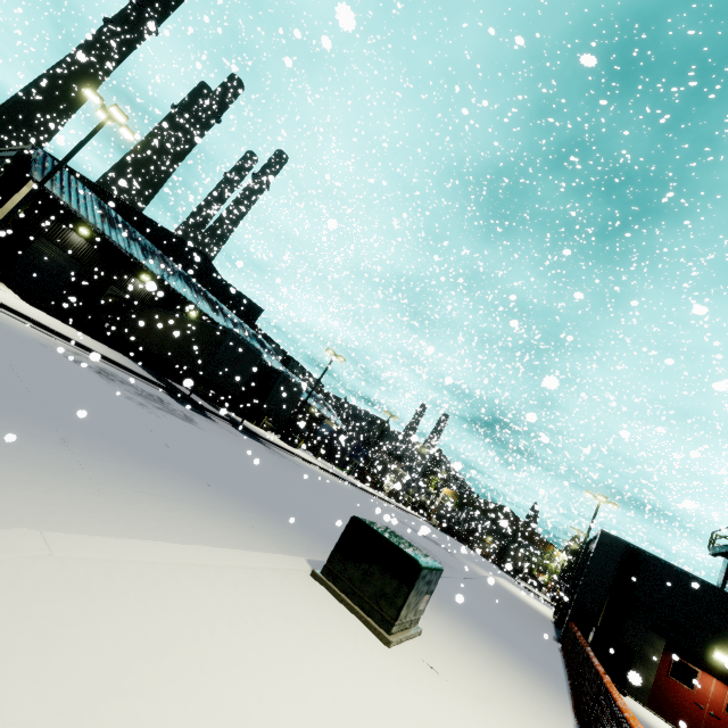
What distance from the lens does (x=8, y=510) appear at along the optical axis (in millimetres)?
3373

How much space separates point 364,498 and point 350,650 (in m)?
28.0

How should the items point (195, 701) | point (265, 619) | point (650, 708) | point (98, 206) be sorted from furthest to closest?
point (98, 206) > point (650, 708) > point (265, 619) > point (195, 701)

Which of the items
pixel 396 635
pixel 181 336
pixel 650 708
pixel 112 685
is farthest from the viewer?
pixel 181 336

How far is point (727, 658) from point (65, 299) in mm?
39540

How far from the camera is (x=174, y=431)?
1123cm

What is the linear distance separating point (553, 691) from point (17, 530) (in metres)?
9.66

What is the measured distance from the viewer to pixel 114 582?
2.85 m

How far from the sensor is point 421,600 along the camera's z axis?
5.56 m

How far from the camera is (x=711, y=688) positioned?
12852 mm

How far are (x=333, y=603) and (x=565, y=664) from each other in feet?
33.9

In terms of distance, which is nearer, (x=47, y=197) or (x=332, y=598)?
(x=332, y=598)

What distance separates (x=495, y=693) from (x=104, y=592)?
574 cm

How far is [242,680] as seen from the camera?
268cm

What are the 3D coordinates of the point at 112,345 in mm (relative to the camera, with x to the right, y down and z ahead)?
(-18862, -1405, 27250)

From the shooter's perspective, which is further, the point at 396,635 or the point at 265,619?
the point at 396,635

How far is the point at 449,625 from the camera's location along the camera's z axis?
755 centimetres

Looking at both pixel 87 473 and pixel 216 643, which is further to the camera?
pixel 87 473

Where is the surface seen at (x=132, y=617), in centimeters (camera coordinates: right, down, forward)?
(-167, 183, 263)

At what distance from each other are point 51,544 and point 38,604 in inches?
26.9

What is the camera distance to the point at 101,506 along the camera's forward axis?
4.44m

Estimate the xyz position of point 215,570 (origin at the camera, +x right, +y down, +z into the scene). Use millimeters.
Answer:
(-1622, 2257, 3979)

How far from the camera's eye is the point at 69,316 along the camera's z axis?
86.9 ft
